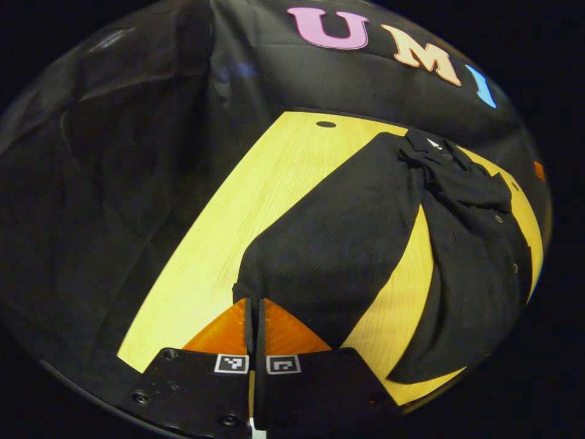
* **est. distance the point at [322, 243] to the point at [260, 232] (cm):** 6
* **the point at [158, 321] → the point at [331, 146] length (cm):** 40
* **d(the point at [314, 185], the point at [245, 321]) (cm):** 20
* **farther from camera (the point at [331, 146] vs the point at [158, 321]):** point at [331, 146]
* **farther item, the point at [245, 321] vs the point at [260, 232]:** point at [260, 232]
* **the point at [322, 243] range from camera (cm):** 18
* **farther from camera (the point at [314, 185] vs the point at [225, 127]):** point at [225, 127]
